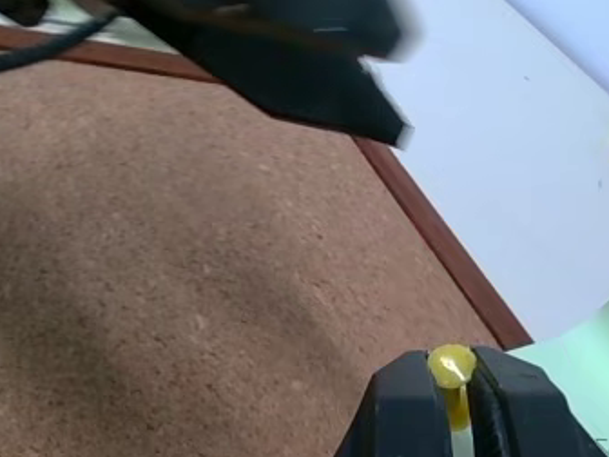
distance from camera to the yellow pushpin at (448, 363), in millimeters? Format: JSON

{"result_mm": 90}

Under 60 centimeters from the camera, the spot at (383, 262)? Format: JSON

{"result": true}

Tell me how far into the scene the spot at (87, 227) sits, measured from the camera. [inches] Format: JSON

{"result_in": 9.5}

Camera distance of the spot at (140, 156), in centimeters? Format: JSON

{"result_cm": 28.5}

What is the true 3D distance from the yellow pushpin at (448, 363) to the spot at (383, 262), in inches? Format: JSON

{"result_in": 7.9}

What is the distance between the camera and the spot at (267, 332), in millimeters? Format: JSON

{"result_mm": 233}

